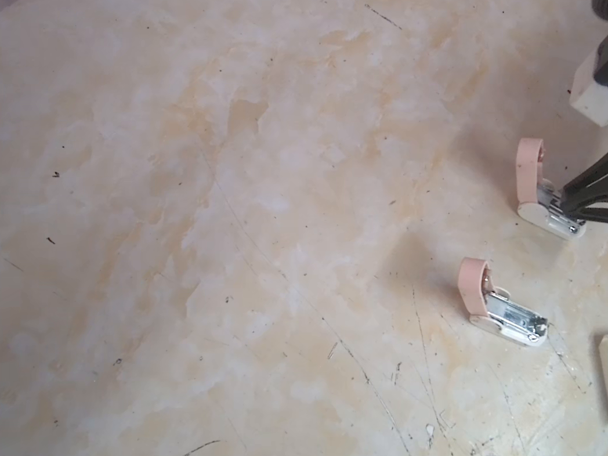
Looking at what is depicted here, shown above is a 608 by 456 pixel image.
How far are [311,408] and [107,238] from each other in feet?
0.615

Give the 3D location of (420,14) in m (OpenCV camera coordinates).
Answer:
(0.120, -0.199, 0.397)

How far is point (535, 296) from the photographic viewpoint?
0.299m

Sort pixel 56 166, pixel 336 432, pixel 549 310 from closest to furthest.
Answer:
pixel 336 432 → pixel 549 310 → pixel 56 166

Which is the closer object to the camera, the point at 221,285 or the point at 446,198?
the point at 221,285

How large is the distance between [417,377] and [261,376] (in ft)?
0.375

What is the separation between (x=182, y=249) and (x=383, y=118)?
19.7 centimetres

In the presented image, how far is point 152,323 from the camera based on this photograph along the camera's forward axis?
29.8cm

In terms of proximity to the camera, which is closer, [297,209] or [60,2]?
[297,209]

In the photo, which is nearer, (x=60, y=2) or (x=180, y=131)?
(x=180, y=131)

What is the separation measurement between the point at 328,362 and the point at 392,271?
8.3cm

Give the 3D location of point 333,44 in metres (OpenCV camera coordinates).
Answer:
(0.031, -0.159, 0.382)

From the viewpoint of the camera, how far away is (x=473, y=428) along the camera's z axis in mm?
267

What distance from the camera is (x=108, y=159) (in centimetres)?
34.1

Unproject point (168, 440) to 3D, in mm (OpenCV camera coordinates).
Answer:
(-86, 131, 272)

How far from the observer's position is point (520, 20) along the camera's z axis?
398mm

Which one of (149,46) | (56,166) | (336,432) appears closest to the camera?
(336,432)

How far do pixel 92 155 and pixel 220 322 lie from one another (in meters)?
0.157

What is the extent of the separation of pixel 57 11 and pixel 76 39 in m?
0.030

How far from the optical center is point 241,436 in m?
0.271

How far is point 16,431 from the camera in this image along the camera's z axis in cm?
27.7

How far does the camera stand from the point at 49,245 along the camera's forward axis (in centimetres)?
31.8

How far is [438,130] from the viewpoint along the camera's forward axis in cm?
35.3
